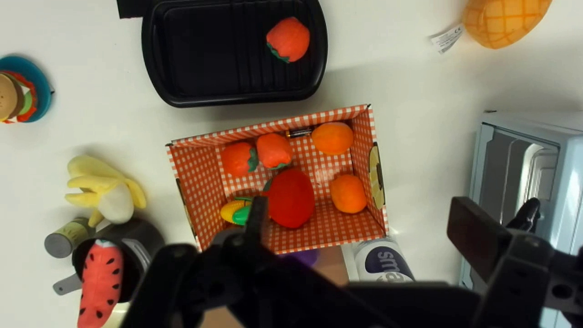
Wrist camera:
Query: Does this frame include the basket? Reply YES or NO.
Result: YES
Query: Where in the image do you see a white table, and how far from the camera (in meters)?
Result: (426, 160), 0.520 meters
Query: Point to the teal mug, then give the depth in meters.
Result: The camera can't see the teal mug from here.
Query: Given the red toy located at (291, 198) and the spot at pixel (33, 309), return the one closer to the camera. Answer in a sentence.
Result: The red toy located at (291, 198) is closer.
